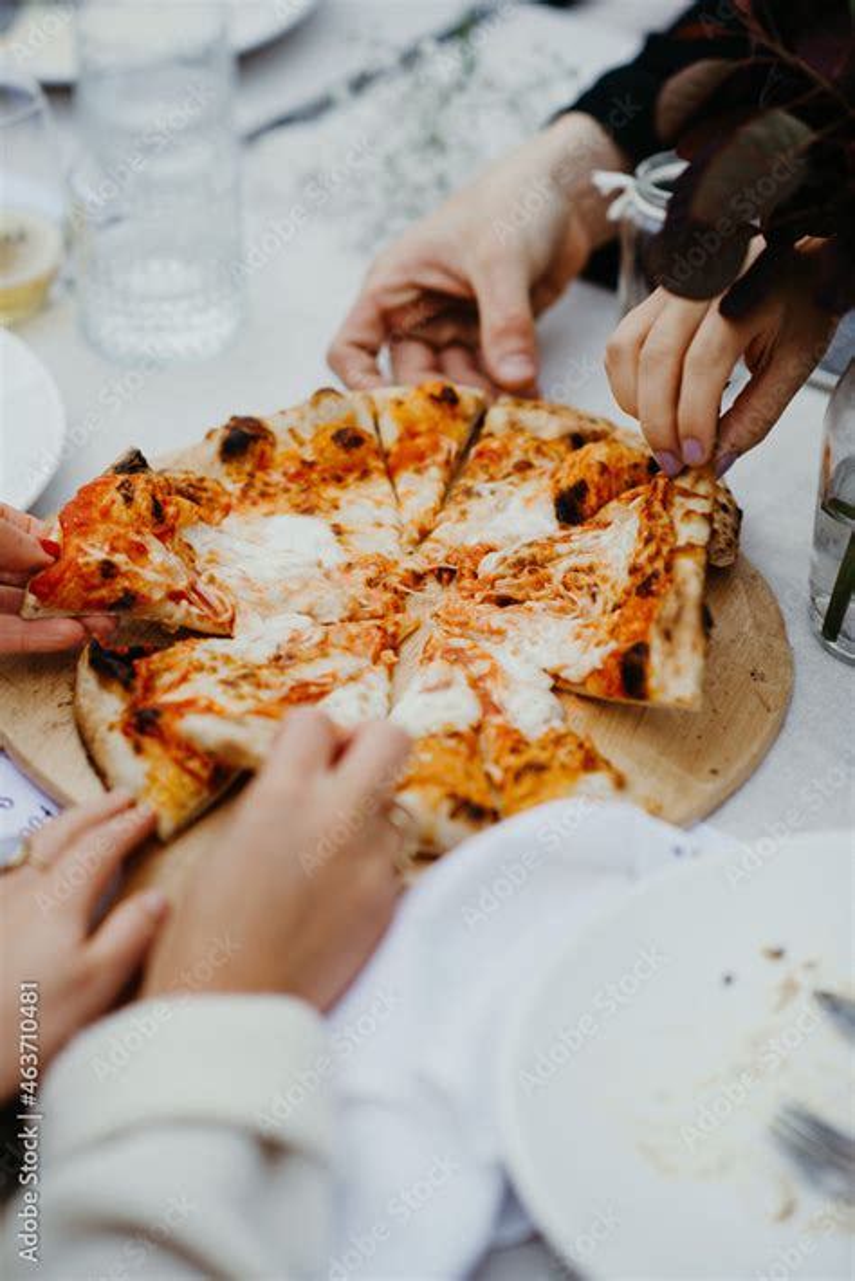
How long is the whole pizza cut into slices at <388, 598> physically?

323 mm.

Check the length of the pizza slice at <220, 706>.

139 mm.

